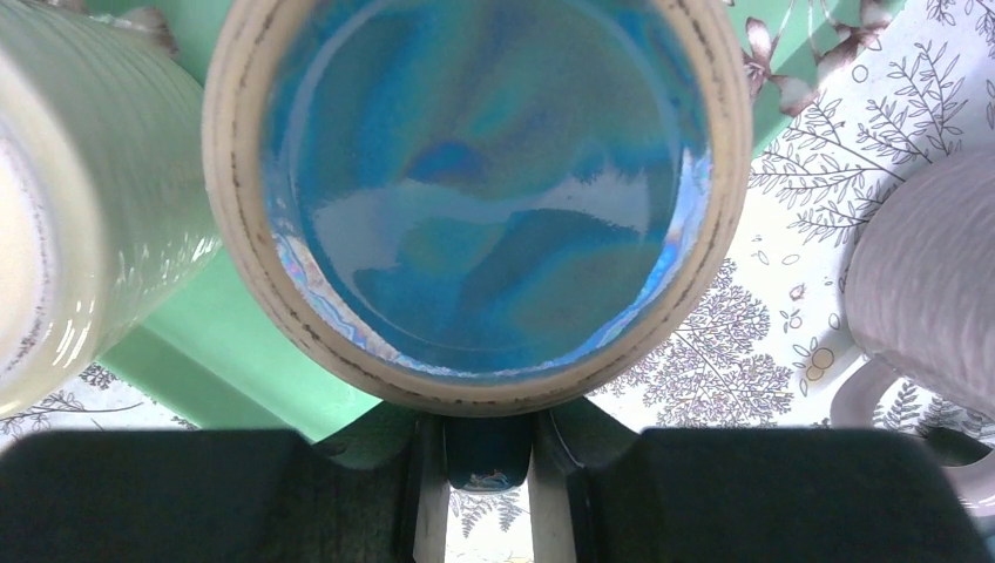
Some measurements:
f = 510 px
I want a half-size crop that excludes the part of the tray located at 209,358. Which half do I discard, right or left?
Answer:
left
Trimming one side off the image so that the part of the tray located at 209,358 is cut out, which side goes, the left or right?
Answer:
left
